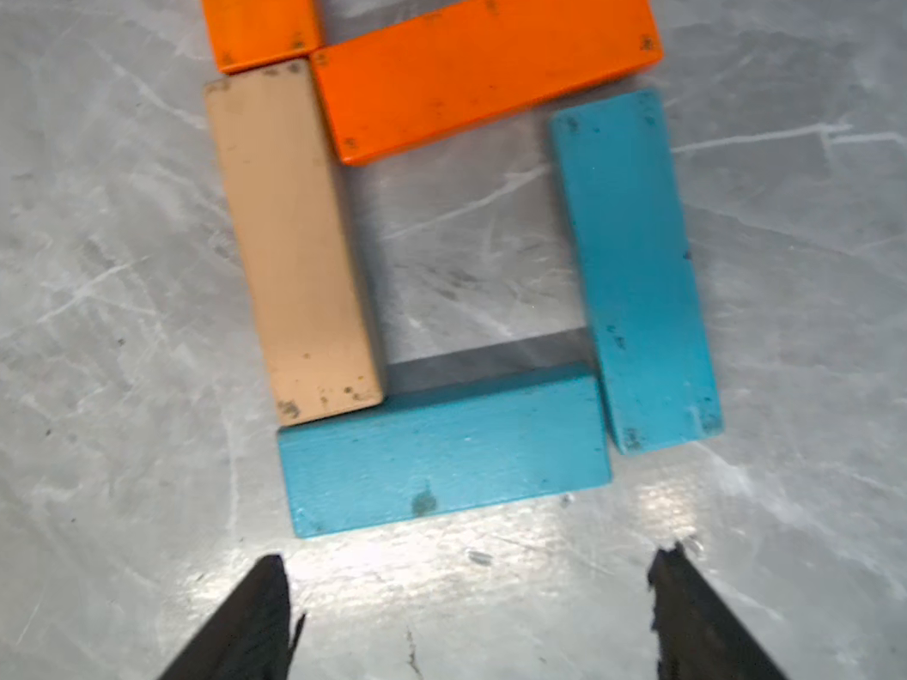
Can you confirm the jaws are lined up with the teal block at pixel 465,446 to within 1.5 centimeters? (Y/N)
N
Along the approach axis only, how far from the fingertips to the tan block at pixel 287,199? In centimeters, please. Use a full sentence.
Counting only the direction the gripper points, the tan block at pixel 287,199 is ahead of the jaw tips by 8.3 centimeters.
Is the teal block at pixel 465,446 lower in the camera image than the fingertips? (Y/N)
N.
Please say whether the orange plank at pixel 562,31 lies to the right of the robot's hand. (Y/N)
Y
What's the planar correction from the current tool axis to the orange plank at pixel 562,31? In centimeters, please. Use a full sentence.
To center the orange plank at pixel 562,31 on the tool axis, the gripper moves 2.2 centimeters right and 7.0 centimeters up.
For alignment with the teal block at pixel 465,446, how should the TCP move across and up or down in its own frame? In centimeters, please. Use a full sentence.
To line the gripper up with the teal block at pixel 465,446 in its own frame, it should move 0.3 centimeters left and 2.6 centimeters down.
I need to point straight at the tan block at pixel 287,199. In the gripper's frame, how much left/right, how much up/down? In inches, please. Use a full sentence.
The alignment correction needed for the tan block at pixel 287,199 in the gripper frame is 2.0 inches left and 1.2 inches up.
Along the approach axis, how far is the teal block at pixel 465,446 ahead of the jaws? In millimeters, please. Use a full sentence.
To be level with the teal block at pixel 465,446, the gripper must still advance 58 millimeters.
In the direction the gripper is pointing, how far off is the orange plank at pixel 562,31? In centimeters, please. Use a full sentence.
Along the tool axis, the orange plank at pixel 562,31 sits beyond the tool tip by 10.0 centimeters.
